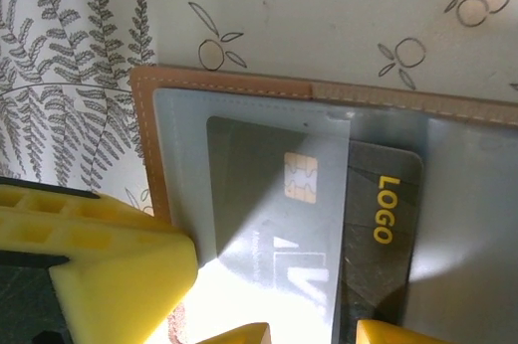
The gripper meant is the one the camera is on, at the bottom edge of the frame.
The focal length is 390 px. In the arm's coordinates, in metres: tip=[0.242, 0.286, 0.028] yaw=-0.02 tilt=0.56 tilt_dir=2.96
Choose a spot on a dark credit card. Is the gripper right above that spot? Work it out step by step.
Dark credit card: pixel (387, 223)
Spot straight below the gripper: (328, 324)
Offset right in the image ≈ 0.014 m
Offset up in the image ≈ 0.031 m
Image right, in the arm's axes = (cos(yaw), sin(yaw)) = (cos(-0.02), sin(-0.02)) = (1.000, -0.020)
Image up, in the arm's axes = (-sin(yaw), cos(yaw)) = (0.020, 1.000)
Move = offset right * image right + offset up * image up = 0.014 * (1.000, -0.020) + 0.031 * (0.020, 1.000) = (0.015, 0.031) m
Target = tip + move = (0.242, 0.286) + (0.015, 0.031) = (0.257, 0.317) m
Length of the move = sqrt(0.015^2 + 0.031^2) = 0.034 m
Lined up (within 0.02 m)? 0.034 >= 0.02, so no
